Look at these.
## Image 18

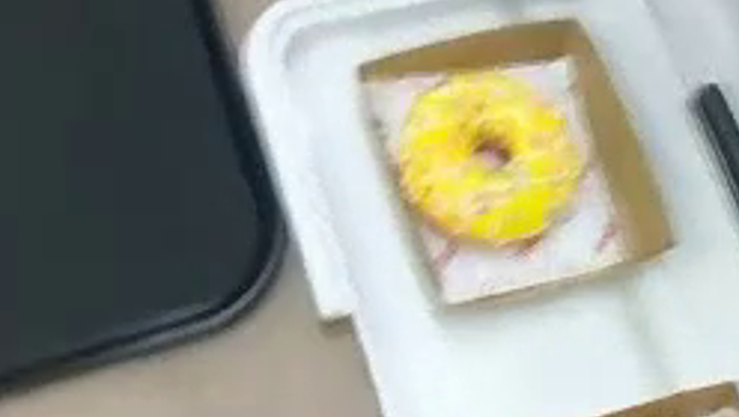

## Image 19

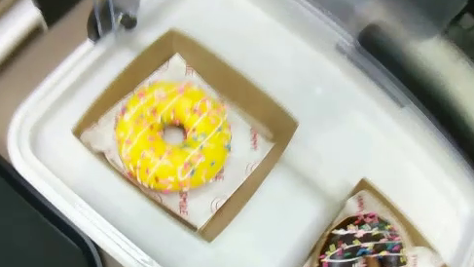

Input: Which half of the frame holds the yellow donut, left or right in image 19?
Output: Left
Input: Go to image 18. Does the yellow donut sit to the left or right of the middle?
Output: Right
